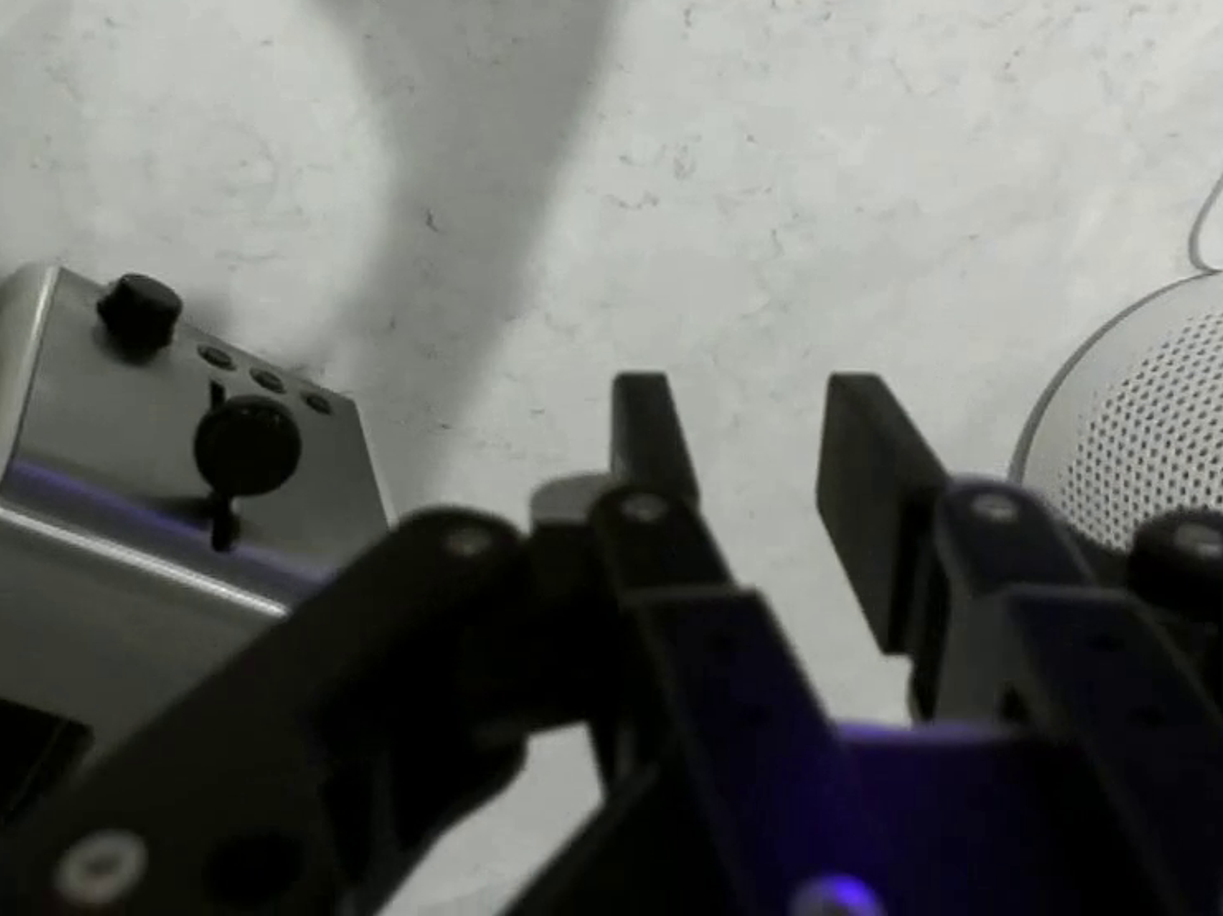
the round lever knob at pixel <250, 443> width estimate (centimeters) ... 3
